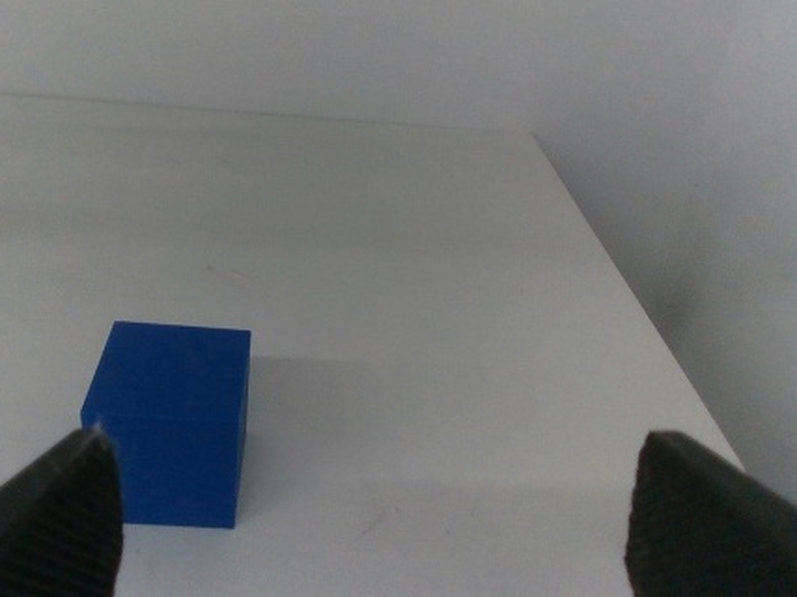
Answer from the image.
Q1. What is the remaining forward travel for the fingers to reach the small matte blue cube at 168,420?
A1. 5.2 in

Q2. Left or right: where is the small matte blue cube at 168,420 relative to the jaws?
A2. Left

